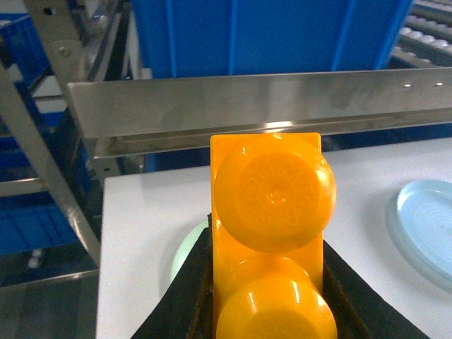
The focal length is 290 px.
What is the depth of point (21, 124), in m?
0.417
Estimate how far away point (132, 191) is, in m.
0.426
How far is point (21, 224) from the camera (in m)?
0.758
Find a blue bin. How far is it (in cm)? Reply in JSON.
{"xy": [195, 38], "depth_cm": 29.7}
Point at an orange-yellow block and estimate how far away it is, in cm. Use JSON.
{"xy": [273, 186], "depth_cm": 6.4}
